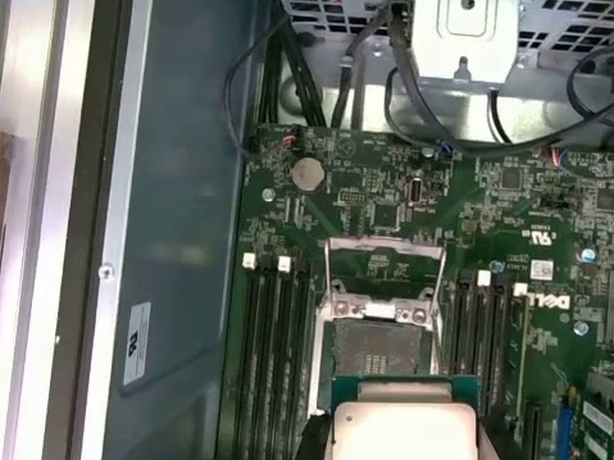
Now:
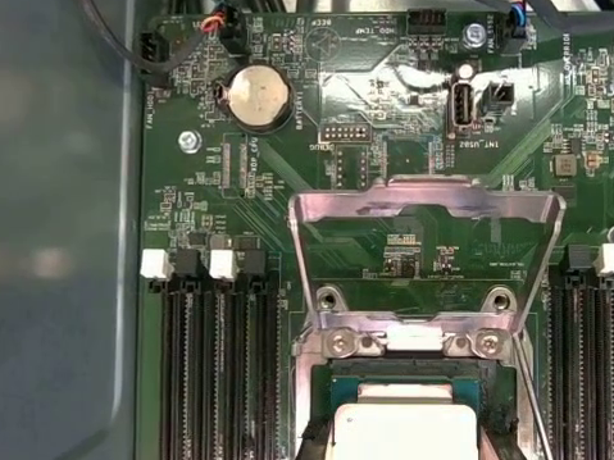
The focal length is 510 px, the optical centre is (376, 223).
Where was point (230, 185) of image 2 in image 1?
[288, 220]
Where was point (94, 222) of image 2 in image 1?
[221, 236]
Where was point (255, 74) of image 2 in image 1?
[307, 163]
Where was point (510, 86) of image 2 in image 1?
[442, 183]
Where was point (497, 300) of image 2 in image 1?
[427, 295]
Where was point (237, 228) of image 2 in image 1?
[290, 244]
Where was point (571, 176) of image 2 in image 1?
[472, 231]
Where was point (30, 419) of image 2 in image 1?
[196, 329]
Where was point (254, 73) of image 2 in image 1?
[306, 162]
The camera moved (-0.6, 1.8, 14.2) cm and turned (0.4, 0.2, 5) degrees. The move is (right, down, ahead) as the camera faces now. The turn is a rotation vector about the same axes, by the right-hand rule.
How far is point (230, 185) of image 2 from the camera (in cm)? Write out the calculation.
Match in image 1: (288, 220)
Lens distortion: small
Without the rotation = (288, 220) rotated by (-0.4, -0.2, -5) degrees = (286, 231)
Shift in x = 286 − 230 = 56 px
Pixels from centre = 286 − 376 = -90 px
Depth = (focal length × move right − pixels from centre × move ahead) / shift = (510 × (-0.6) − (-90) × 14.2) / 56 = (-306 − (-1278)) / 56 = 972 / 56 = 17.4 cm
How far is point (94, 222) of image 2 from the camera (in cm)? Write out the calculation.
Match in image 1: (221, 236)
Lens distortion: small
Without the rotation = (221, 236) rotated by (-0.4, -0.2, -5) degrees = (221, 253)
Shift in x = 221 − 94 = 127 px
Pixels from centre = 221 − 376 = -155 px
Depth = (focal length × move right − pixels from centre × move ahead) / shift = (510 × (-0.6) − (-155) × 14.2) / 127 = (-306 − (-2201)) / 127 = 1895 / 127 = 14.9 cm
